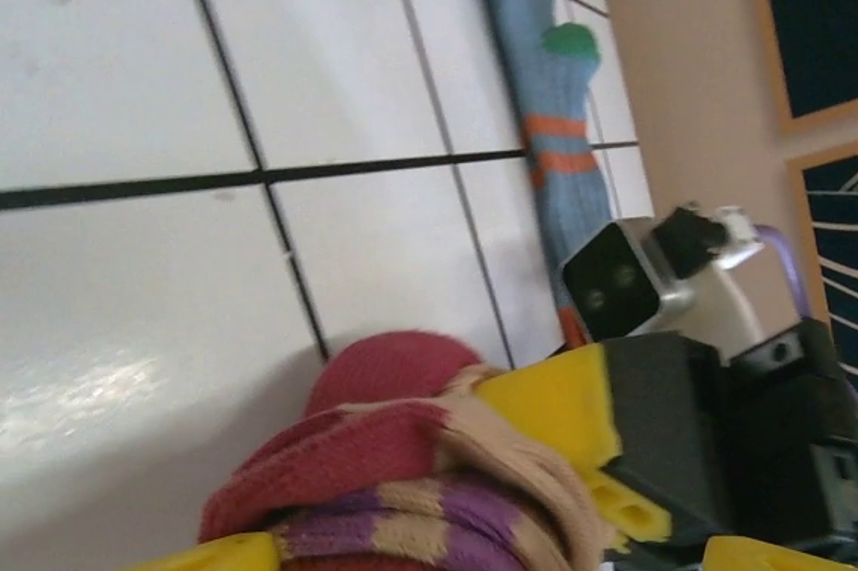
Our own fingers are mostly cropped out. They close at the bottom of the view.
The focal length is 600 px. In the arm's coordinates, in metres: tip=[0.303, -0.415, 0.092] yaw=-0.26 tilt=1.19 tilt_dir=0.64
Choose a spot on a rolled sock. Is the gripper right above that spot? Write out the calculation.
Rolled sock: at (410, 543)
Spot straight below the gripper: (477, 565)
Error right in the image ≈ -0.007 m
Error up in the image ≈ 0.003 m
Image right, in the arm's axes = (cos(yaw), sin(yaw)) = (cos(-0.26), sin(-0.26)) = (0.966, -0.257)
Image up, in the arm's axes = (-sin(yaw), cos(yaw)) = (0.257, 0.966)
Move = error right · image right + error up · image up = -0.007 · (0.966, -0.257) + 0.003 · (0.257, 0.966) = (-0.006, 0.005) m
New position = tip + move = (0.303, -0.415) + (-0.006, 0.005) = (0.297, -0.410) m
Distance to move = √((-0.006)² + 0.005²) = 0.008 m
Lined up (within 0.02 m)? 0.008 < 0.02, so yes
